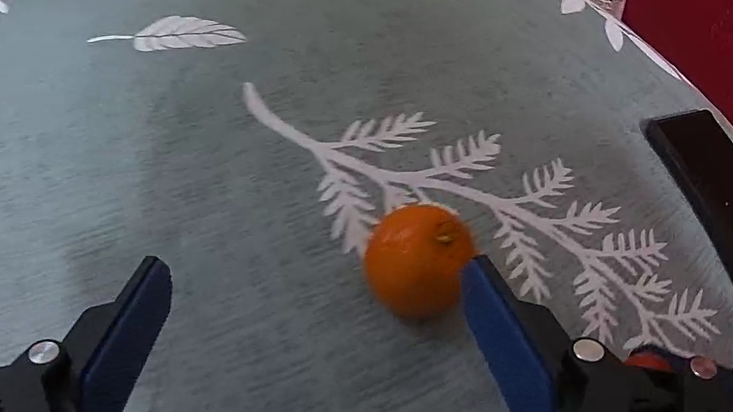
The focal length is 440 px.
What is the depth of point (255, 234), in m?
0.17
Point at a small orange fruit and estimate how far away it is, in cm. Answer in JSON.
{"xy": [418, 251], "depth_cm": 13.5}
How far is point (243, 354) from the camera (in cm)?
14.1
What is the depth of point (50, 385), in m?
0.06
